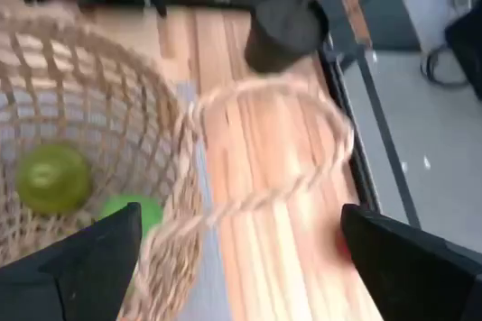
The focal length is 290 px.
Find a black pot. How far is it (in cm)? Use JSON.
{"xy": [290, 23], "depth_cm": 44.0}
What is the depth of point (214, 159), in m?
0.439
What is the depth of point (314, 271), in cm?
42.9
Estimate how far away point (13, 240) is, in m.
0.337
